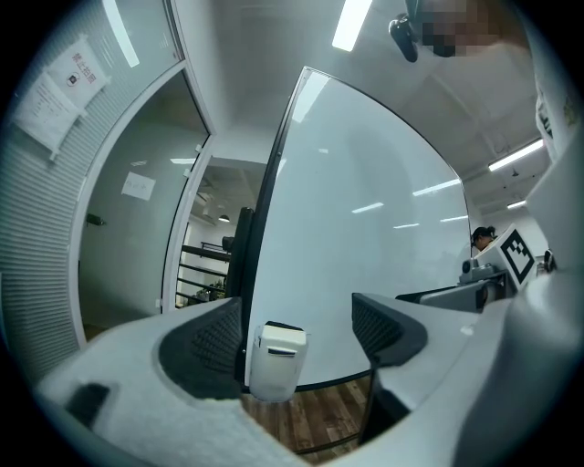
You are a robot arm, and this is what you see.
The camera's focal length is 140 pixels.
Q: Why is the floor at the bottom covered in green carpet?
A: It isn't green carpet; the floor has a brown wood-plank look.
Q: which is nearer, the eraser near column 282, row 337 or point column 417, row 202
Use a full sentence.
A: The nearer to the camera, of the eraser near column 282, row 337 and point column 417, row 202, is the eraser near column 282, row 337.
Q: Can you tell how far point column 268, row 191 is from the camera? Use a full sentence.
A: The distance from the camera to point column 268, row 191 is 21.6 cm.
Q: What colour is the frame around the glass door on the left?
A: The door frame is white.
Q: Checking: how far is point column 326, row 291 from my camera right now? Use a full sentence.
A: From the lens, point column 326, row 291 is about 22.2 cm away.
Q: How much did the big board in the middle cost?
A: Can't tell from the photo.
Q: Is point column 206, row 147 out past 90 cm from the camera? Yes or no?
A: Yes.
